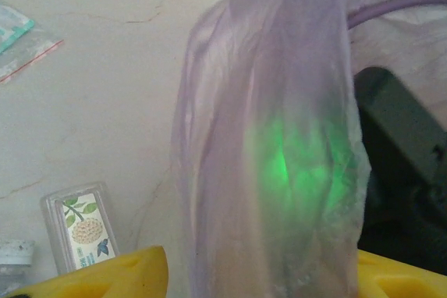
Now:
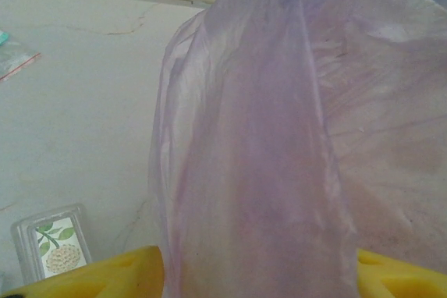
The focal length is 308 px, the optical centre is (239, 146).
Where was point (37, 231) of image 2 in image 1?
[64, 204]
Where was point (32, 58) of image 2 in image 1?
[56, 45]
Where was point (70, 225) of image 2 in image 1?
[93, 201]
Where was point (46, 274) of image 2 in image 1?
[72, 245]
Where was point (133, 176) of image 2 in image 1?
[149, 158]
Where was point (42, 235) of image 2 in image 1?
[68, 209]
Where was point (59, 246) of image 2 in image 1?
[84, 219]
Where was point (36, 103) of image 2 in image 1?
[60, 87]
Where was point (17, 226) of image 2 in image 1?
[46, 200]
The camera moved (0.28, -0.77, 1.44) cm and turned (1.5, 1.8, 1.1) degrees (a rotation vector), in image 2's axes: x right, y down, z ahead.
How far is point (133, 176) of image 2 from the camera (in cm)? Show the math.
Same point in image 1: (149, 158)
Lens distortion: small
Without the rotation = (149, 158) rotated by (-1.5, -1.8, -1.1) degrees = (139, 168)
Parallax in y = 168 - 176 = -8 px, too small to triangulate
Estimated depth ≈ 35.4 cm
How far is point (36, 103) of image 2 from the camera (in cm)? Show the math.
Same point in image 1: (60, 87)
Lens distortion: small
Without the rotation = (60, 87) rotated by (-1.5, -1.8, -1.1) degrees = (47, 98)
Parallax in x = 47 - 36 = 11 px
Pixels from centre = 47 - 239 = -192 px
Depth = (focal length * move right - pixels from centre * move ahead) / parallax = (308 * 0.28 - (-192) * 1.44) / 11 = (86.24 - (-276.48)) / 11 = 362.72 / 11 = 33.0 cm
